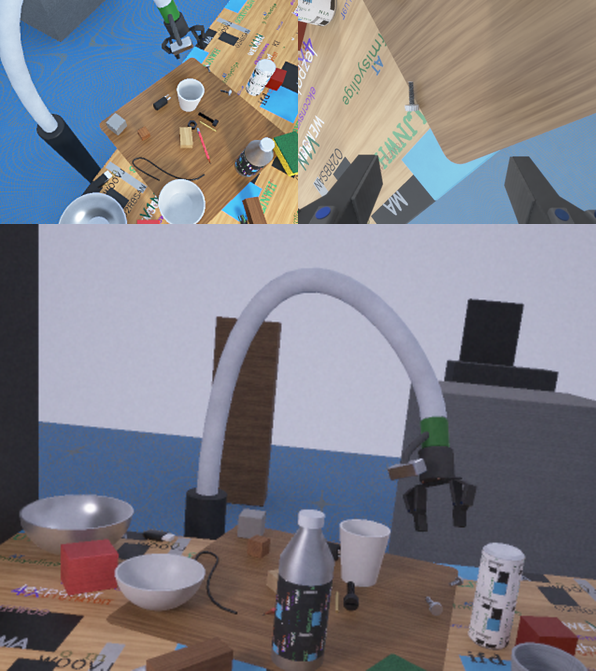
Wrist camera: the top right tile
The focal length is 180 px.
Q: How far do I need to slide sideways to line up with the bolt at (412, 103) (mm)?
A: 33 mm left, more or less.
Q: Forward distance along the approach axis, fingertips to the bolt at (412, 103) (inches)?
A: Close to 3.5 in.
